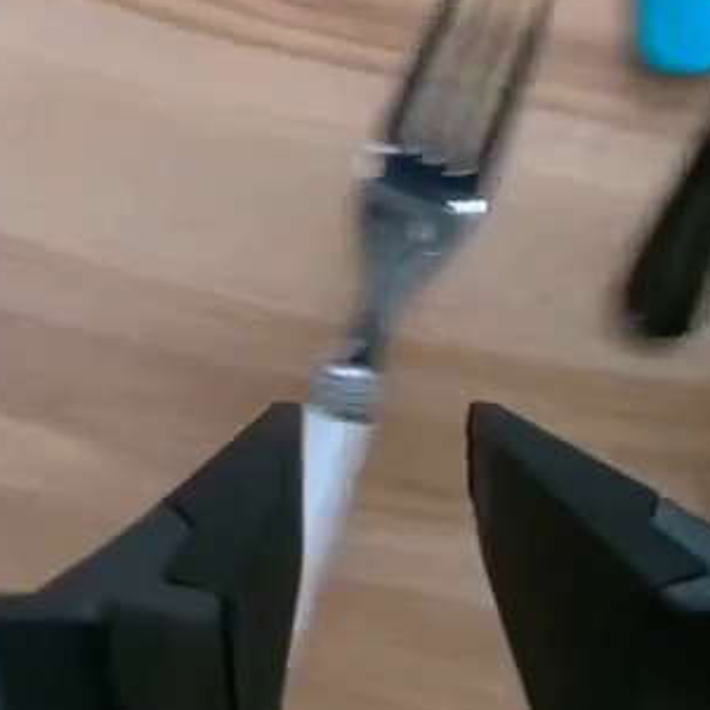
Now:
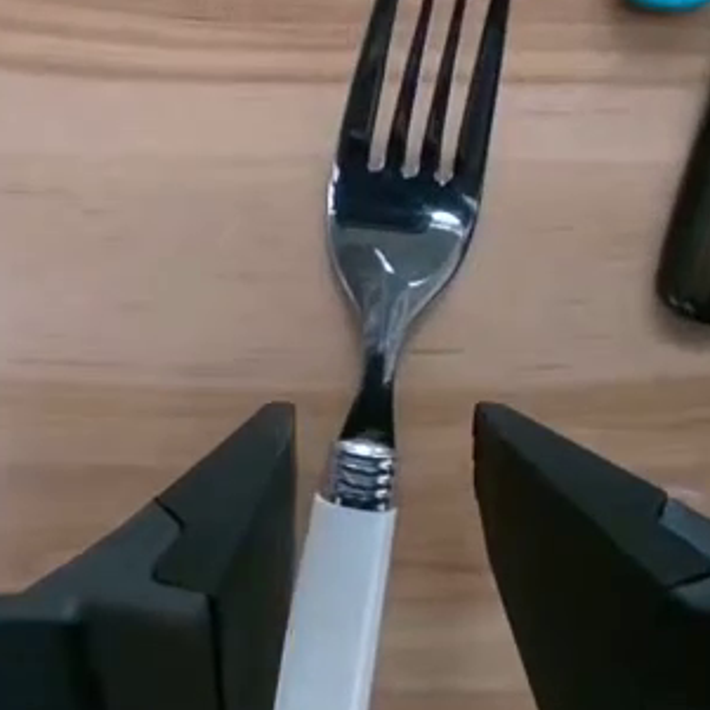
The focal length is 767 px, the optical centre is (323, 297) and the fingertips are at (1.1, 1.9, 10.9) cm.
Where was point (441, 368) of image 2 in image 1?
[434, 324]
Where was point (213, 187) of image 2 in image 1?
[274, 138]
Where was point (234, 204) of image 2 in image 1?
[287, 154]
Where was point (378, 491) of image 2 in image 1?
[362, 409]
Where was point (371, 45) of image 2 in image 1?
[427, 53]
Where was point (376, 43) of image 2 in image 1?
[430, 52]
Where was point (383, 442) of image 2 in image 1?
[373, 370]
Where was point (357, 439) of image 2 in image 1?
[352, 366]
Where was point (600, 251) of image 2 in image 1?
[578, 257]
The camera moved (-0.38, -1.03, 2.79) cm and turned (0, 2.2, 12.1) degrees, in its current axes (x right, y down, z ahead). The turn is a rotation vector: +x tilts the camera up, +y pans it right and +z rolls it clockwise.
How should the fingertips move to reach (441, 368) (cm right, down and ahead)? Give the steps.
In image 1: (434, 324)
Lens distortion: small
Corrected for the turn = (434, 324) rotated by (0, -2.2, -12.1) degrees = (407, 303)
Shift in y = 303 - 368 = -65 px
Pixels from centre = 303 - 297 = 6 px
Depth = (focal length × move down - pixels from centre × move ahead) / shift = (767 × (-1.03) - 6 × 2.79) / (-65) = (-790.01 - 16.74) / (-65) = -806.75 / (-65) = 12.4 cm
Right of the camera = (x - centre x) × depth / focal length = (441 - 323) × 12.4 / 767 = 1.9 cm
Down from the camera = (y - centre y) × depth / focal length = (368 - 297) × 12.4 / 767 = 1.1 cm
From the fingertips = (right, down, depth) - fingertips = (1.9, 1.1, 12.4) - (1.1, 1.9, 10.9) = (0.8, -0.8, 1.5) cm
Is that point where the fingertips would close? no
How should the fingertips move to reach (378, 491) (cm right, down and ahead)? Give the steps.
In image 1: (362, 409)
Lens distortion: small
Corrected for the turn = (362, 409) rotated by (0, -2.2, -12.1) degrees = (355, 401)
Shift in y = 401 - 491 = -90 px
Pixels from centre = 401 - 297 = 104 px
Depth = (focal length × move down - pixels from centre × move ahead) / shift = (767 × (-1.03) - 104 × 2.79) / (-90) = (-790.01 - 290.16) / (-90) = -1080.17 / (-90) = 12.0 cm
Right of the camera = (x - centre x) × depth / focal length = (378 - 323) × 12.0 / 767 = 0.9 cm
Down from the camera = (y - centre y) × depth / focal length = (491 - 297) × 12.0 / 767 = 3.0 cm
From the fingertips = (right, down, depth) - fingertips = (0.9, 3.0, 12.0) - (1.1, 1.9, 10.9) = (-0.2, 1.1, 1.1) cm
Is that point where the fingertips would close? maybe
